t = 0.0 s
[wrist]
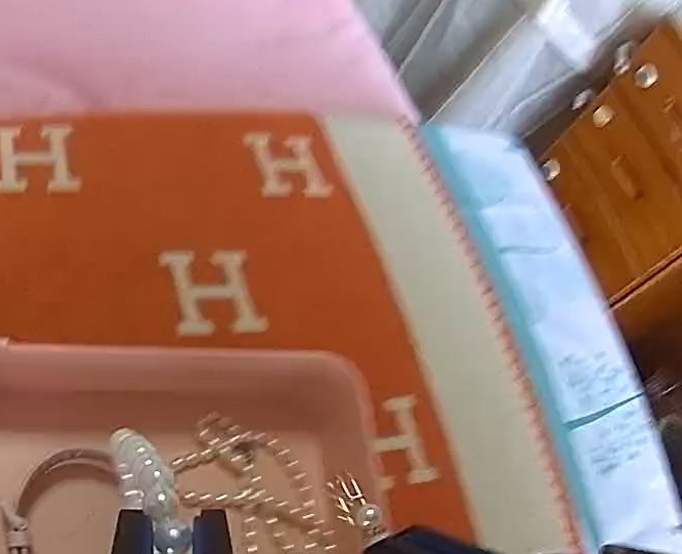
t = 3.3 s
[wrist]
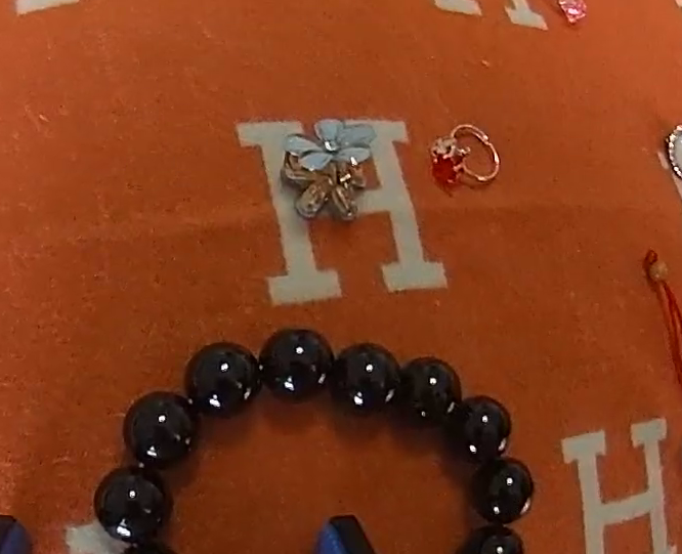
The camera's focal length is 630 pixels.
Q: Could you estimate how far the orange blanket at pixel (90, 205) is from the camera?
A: Approx. 0.156 m
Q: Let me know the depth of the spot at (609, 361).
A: Approx. 0.198 m
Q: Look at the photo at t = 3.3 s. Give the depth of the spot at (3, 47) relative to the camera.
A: Approx. 0.160 m
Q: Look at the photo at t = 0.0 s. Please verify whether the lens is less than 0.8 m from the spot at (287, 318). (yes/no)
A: Yes
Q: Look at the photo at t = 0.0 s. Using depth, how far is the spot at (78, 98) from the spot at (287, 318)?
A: Approx. 0.369 m
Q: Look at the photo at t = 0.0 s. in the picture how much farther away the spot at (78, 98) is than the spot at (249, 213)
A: Approx. 0.182 m
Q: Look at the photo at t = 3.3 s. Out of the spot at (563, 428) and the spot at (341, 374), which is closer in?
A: The spot at (341, 374)
